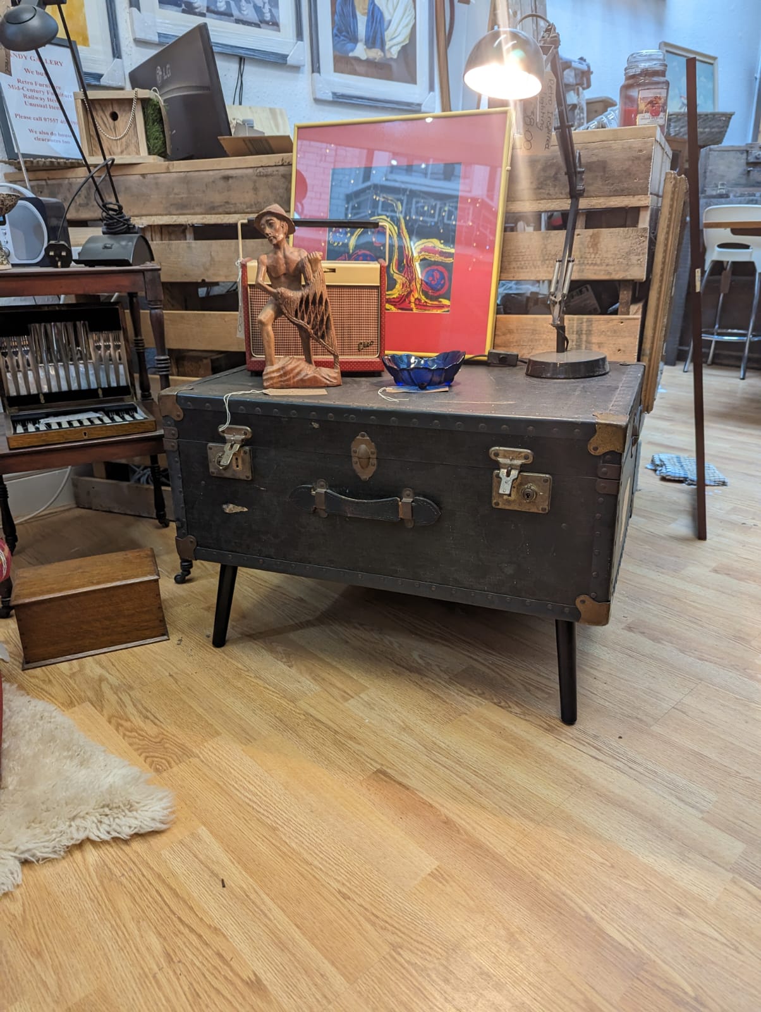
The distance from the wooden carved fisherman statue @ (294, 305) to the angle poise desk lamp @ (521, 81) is 2 ft.
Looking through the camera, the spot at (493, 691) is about 6 ft away.
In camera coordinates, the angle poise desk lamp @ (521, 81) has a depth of 6 ft.
